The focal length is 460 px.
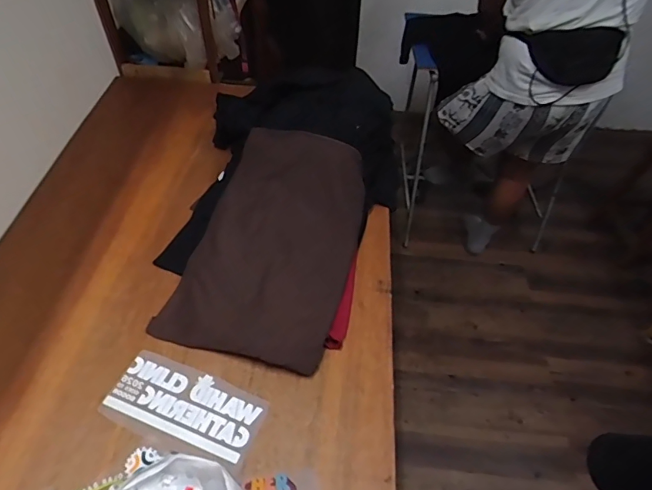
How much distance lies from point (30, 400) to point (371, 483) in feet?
2.042

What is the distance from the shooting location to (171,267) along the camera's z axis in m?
1.029

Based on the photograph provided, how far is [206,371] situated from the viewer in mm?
884

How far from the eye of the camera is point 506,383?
1761 millimetres

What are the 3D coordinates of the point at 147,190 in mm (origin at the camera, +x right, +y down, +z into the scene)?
(-464, -142, 1210)

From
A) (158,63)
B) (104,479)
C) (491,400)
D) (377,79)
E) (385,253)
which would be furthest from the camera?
(377,79)

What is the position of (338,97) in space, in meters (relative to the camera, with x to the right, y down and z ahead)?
(0.030, -0.371, 1.169)

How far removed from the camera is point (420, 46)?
1.788 metres

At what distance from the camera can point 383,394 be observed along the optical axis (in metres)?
0.864

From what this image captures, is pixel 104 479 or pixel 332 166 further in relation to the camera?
pixel 332 166

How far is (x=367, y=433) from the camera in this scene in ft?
2.684

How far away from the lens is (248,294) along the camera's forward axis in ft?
3.146

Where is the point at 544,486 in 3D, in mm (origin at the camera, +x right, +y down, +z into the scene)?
(718, 791, 1524)

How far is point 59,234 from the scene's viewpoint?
3.623 feet

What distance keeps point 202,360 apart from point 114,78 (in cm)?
108.0

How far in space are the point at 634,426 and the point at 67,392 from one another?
1.897 meters

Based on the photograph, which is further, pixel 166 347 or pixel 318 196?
pixel 318 196

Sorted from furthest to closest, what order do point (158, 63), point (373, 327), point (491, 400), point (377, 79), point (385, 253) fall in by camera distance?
1. point (377, 79)
2. point (491, 400)
3. point (158, 63)
4. point (385, 253)
5. point (373, 327)

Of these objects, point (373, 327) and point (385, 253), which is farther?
point (385, 253)

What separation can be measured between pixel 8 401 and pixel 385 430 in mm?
679

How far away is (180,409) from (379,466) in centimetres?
36.4

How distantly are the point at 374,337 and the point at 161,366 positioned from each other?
1.381ft

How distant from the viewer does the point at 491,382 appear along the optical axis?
175.7 cm
